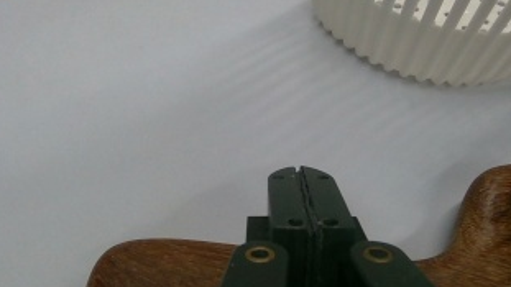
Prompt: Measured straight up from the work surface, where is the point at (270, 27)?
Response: 0.000 m

